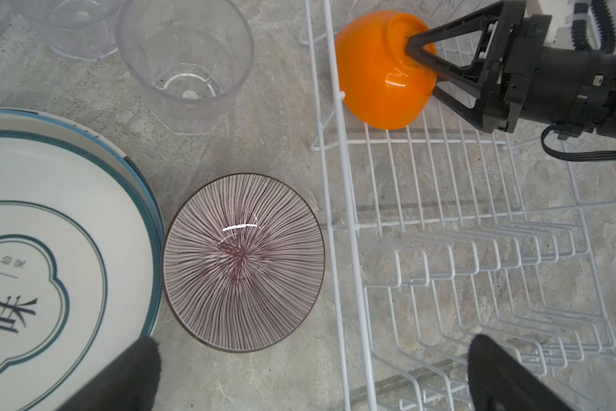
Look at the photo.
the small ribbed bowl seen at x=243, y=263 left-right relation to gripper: left
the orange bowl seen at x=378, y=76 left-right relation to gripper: right
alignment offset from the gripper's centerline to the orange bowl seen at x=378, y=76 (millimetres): right 61, then up 31
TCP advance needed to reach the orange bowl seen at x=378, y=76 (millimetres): 227
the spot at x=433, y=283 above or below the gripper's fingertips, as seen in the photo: above
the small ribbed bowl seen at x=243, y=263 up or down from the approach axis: down
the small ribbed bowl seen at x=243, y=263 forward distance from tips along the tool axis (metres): 0.15
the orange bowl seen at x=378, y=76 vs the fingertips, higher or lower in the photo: higher
